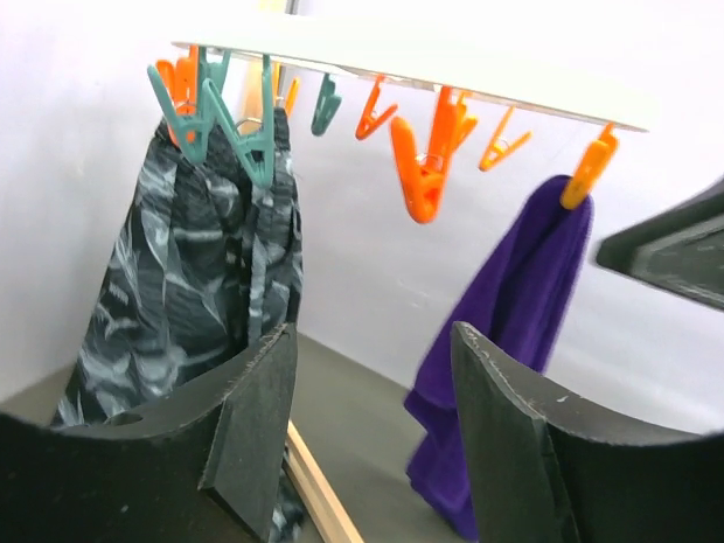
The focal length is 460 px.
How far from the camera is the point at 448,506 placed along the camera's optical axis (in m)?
0.393

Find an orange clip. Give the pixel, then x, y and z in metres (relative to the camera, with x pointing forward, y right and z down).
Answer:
[422, 169], at (0.216, 0.028, -0.048)

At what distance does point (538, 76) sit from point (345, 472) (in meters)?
0.499

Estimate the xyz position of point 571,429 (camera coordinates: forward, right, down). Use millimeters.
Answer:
(65, 30, 23)

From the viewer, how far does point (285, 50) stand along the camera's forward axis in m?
0.204

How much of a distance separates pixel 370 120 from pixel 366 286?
299 mm

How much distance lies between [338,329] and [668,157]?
0.533m

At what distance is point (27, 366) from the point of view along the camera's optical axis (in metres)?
0.528

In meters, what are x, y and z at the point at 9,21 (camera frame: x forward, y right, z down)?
(0.370, -0.283, -0.201)

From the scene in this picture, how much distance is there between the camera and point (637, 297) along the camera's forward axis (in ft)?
1.960

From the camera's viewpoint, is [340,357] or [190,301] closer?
[190,301]

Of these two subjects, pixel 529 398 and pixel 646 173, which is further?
pixel 646 173

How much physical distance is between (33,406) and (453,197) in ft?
1.913

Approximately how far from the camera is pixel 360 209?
0.709 m

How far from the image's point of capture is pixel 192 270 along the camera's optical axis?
422 millimetres

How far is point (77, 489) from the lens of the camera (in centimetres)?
4.8

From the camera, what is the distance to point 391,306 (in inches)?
28.94
